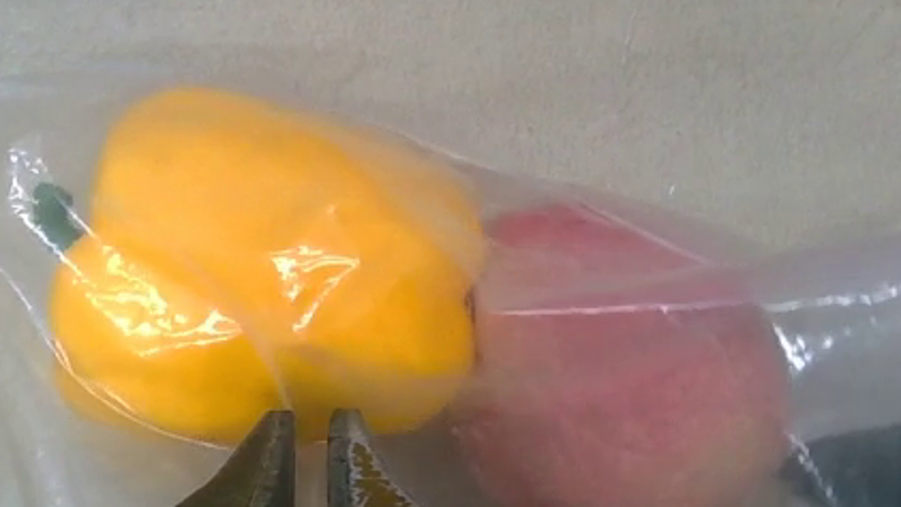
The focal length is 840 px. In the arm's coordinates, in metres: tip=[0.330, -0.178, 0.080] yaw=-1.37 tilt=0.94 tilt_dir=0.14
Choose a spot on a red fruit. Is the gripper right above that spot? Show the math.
Red fruit: pixel (619, 418)
Spot straight below the gripper: (303, 413)
Offset right in the image ~ 0.065 m
Offset up in the image ~ 0.001 m
Image right, in the arm's axes = (cos(yaw), sin(yaw)) = (cos(-1.37), sin(-1.37)) = (0.199, -0.980)
Image up, in the arm's axes = (-sin(yaw), cos(yaw)) = (0.980, 0.199)
Move = offset right * image right + offset up * image up = 0.065 * (0.199, -0.980) + 0.001 * (0.980, 0.199) = (0.014, -0.064) m
Target = tip + move = (0.330, -0.178) + (0.014, -0.064) = (0.344, -0.242) m
Length of the move = sqrt(0.014**2 + (-0.064)**2) = 0.066 m
Lined up (within 0.02 m)? 0.066 >= 0.02, so no
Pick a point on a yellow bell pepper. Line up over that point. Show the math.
Yellow bell pepper: pixel (272, 257)
Spot straight below the gripper: (303, 413)
Offset right in the image ~ -0.007 m
Offset up in the image ~ 0.030 m
Image right, in the arm's axes = (cos(yaw), sin(yaw)) = (cos(-1.37), sin(-1.37)) = (0.199, -0.980)
Image up, in the arm's axes = (-sin(yaw), cos(yaw)) = (0.980, 0.199)
Move = offset right * image right + offset up * image up = -0.007 * (0.199, -0.980) + 0.030 * (0.980, 0.199) = (0.028, 0.013) m
Target = tip + move = (0.330, -0.178) + (0.028, 0.013) = (0.358, -0.165) m
Length of the move = sqrt(0.028**2 + 0.013**2) = 0.031 m
Lined up to begin with (within 0.02 m)? 0.031 >= 0.02, so no
